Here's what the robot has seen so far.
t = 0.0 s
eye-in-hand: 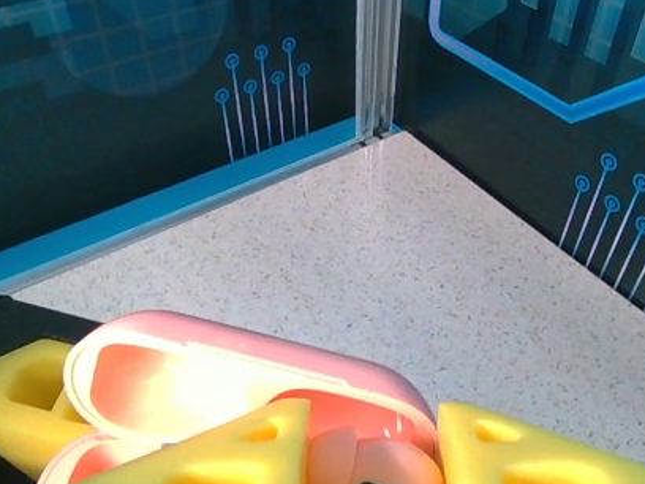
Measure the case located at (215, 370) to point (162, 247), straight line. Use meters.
approximately 0.59 m
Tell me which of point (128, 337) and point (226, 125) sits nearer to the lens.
point (128, 337)
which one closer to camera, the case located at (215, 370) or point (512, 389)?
the case located at (215, 370)
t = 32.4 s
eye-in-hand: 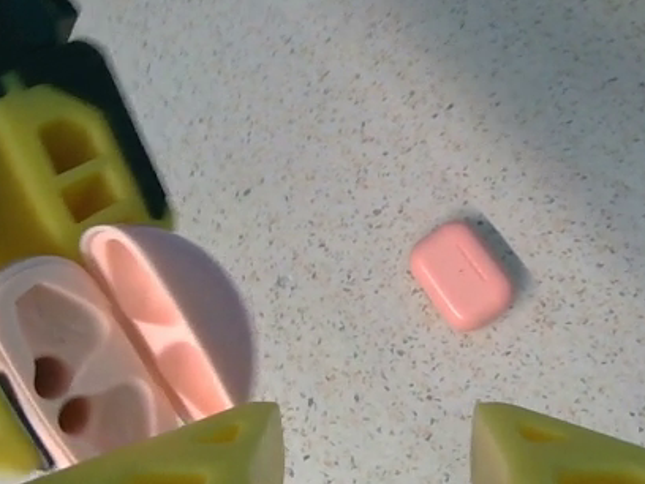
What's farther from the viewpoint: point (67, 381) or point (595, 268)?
point (595, 268)
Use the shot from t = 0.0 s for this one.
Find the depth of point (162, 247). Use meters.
approximately 0.67 m
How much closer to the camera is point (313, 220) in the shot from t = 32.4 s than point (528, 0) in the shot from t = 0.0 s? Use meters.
0.18 m
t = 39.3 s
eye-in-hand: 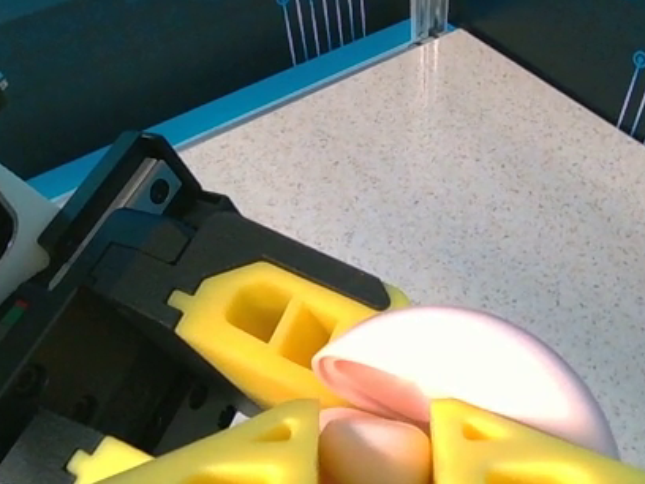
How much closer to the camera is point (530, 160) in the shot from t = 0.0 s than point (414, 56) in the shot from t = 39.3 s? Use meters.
0.13 m
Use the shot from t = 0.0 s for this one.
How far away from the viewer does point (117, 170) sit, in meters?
approximately 0.71 m
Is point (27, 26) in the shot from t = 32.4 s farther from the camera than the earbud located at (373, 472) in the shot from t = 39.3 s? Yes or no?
yes
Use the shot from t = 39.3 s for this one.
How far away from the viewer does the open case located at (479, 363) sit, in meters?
approximately 0.09 m
